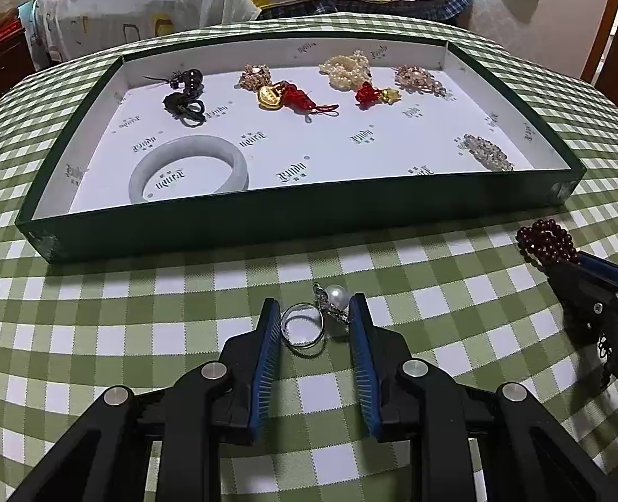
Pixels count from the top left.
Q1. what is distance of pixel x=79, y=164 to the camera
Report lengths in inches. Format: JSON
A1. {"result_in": 6.8}

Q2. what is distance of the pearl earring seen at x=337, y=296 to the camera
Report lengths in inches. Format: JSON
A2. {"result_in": 5.2}

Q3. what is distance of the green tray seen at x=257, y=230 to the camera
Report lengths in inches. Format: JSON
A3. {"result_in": 5.7}

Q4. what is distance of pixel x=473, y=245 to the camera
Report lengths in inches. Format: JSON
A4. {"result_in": 6.2}

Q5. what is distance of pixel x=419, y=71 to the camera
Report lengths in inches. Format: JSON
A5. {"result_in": 10.1}

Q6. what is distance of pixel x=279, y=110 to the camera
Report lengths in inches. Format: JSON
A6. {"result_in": 8.8}

